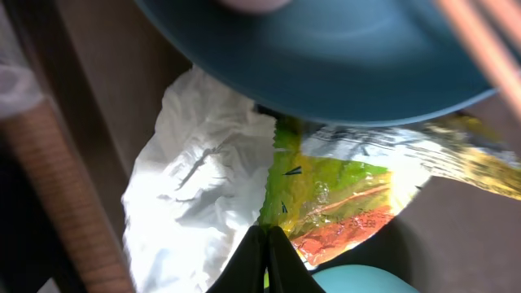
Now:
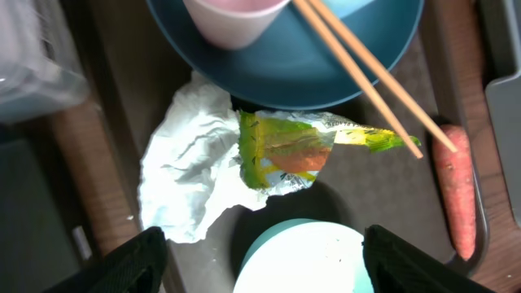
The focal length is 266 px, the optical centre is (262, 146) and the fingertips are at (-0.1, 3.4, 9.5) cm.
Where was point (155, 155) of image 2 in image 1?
[145, 184]
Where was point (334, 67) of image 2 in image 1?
[432, 39]
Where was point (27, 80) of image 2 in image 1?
out of view
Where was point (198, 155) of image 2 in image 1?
[209, 178]
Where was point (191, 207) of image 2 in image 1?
[203, 257]
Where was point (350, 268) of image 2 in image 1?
out of view
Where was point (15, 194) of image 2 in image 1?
out of view
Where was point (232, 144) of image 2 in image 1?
[257, 166]
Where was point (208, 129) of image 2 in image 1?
[222, 138]
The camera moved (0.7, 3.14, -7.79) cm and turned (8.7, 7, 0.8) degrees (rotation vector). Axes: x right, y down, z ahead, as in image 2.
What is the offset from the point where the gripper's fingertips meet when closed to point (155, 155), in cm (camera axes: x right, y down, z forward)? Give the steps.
Same point in image 1: (145, 184)
Lens distortion: small
Corrected for the turn = (145, 184) rotated by (-8.7, -7, -0.8) degrees = (99, 233)
Disparity in y = 233 - 155 = 78 px
Pixels from centre = 233 - 146 = 87 px
Depth = (focal length × move down - pixels from centre × move ahead) / disparity = (266 × 3.14 - 87 × (-7.79)) / 78 = (835.24 - (-677.73)) / 78 = 1512.97 / 78 = 19.4 cm
Right of the camera = (x - centre x) × depth / focal length = (155 - 262) × 19.4 / 266 = -7.8 cm
Down from the camera = (y - centre y) × depth / focal length = (155 - 146) × 19.4 / 266 = 0.7 cm
From the fingertips = (right, down, depth) - fingertips = (-7.8, 0.7, 19.4) - (-0.1, 3.4, 9.5) = (-7.7, -2.7, 9.9) cm
Between the fingers? no
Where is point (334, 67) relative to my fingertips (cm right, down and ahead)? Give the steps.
Same point in image 1: (432, 39)
Lens distortion: small
Corrected for the turn = (432, 39) rotated by (-8.7, -7, -0.8) degrees = (382, 87)
Disparity in x = 382 - 334 = 48 px
Pixels from centre = 382 - 262 = 120 px
Depth = (focal length × move right - pixels from centre × move ahead) / disparity = (266 × 0.7 - 120 × (-7.79)) / 48 = (186.2 - (-934.8)) / 48 = 1121 / 48 = 23.4 cm
Right of the camera = (x - centre x) × depth / focal length = (334 - 262) × 23.4 / 266 = 6.3 cm
Down from the camera = (y - centre y) × depth / focal length = (67 - 146) × 23.4 / 266 = -6.9 cm
From the fingertips = (right, down, depth) - fingertips = (6.3, -6.9, 23.4) - (-0.1, 3.4, 9.5) = (6.4, -10.3, 13.9) cm
Between the fingers? no
